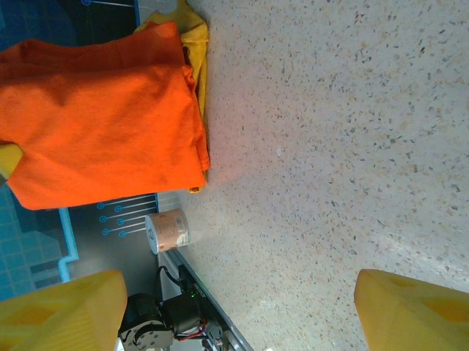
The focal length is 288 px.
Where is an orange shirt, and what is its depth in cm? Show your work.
Position in the image: (102, 139)
Endpoints: (98, 45), (117, 198)
Span in the image = √((117 − 98)² + (198 − 45)²) = 154 px
Real span ≈ 19.3 cm
Distance from the camera = focal length × real span / span in the image = 288 × 19.3 / 154 = 36.1 cm
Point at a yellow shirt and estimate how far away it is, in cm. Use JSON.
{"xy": [195, 43], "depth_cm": 34.1}
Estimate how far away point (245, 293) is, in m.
0.378
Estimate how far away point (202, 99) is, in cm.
37.4
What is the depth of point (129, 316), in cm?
46.4
